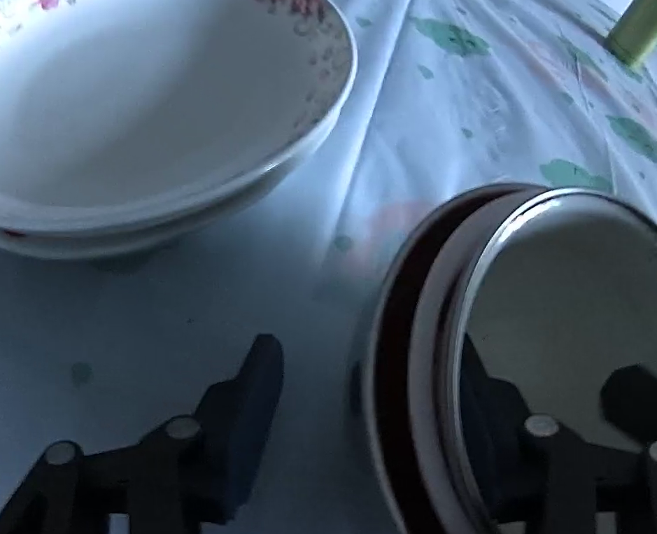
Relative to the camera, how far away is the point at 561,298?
0.130 m

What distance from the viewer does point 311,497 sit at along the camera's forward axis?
0.120m

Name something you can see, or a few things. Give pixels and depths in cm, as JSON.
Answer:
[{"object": "counter", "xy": [22, 353], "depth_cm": 11.5}]

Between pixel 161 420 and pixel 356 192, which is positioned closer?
pixel 161 420

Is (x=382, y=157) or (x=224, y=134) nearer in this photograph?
(x=224, y=134)

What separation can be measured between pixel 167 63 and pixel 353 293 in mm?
128

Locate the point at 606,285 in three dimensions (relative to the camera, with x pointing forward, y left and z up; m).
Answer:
(0.123, -0.094, -0.008)

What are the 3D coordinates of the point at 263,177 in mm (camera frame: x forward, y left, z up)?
(111, 17, 23)

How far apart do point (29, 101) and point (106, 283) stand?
0.088 m

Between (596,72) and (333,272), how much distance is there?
0.366 meters

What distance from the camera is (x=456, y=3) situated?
311 mm

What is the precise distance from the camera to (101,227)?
0.092 meters

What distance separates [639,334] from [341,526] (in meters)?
0.118

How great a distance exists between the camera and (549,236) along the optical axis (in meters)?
0.117

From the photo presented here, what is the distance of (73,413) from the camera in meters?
0.112

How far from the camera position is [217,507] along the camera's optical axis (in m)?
0.068

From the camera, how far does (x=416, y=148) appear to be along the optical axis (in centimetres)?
20.2
